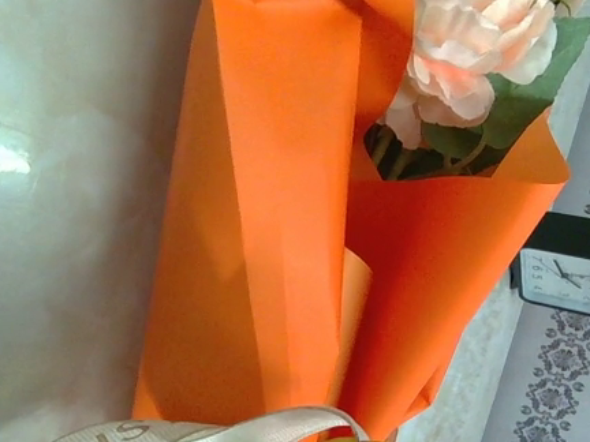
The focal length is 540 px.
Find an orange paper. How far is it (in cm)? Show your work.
Position in the image: (316, 281)
Edge pixels: (174, 162), (537, 220)
Size in the image = sqrt((537 - 174)^2 + (220 - 162)^2) = 368 px
True size ≈ 8.4 cm
Depth = focal length * true size / size in the image = 540 * 8.4 / 368 = 12.3 cm
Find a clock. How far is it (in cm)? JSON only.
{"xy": [564, 268], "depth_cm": 53.8}
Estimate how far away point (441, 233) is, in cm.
13.5
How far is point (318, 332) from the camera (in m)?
0.134
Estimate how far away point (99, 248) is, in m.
0.135
